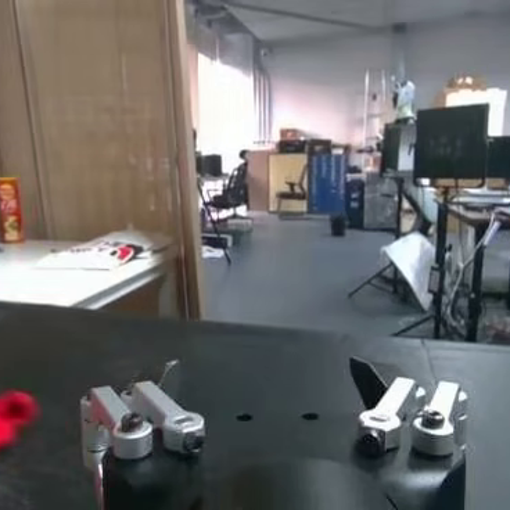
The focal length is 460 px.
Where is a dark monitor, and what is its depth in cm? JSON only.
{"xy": [451, 139], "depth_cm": 205.1}
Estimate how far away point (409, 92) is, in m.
3.571
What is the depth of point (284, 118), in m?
6.706
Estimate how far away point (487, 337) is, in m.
2.555
